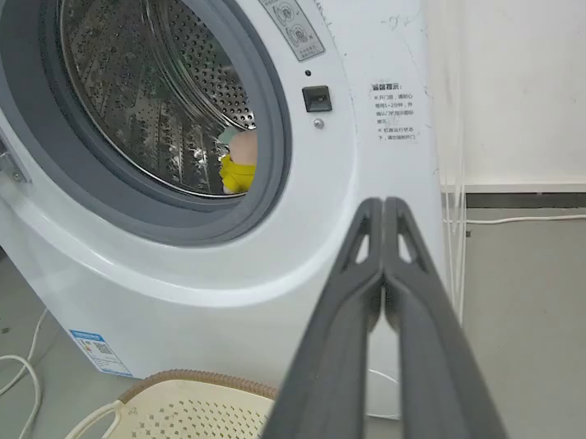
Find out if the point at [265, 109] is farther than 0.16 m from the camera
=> yep
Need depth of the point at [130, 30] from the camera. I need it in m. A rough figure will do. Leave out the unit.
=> 0.57
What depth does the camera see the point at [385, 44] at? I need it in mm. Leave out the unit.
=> 267
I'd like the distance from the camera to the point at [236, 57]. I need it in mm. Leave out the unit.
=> 336
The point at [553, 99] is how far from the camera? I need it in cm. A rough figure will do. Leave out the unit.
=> 69
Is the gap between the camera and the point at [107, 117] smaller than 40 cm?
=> nope
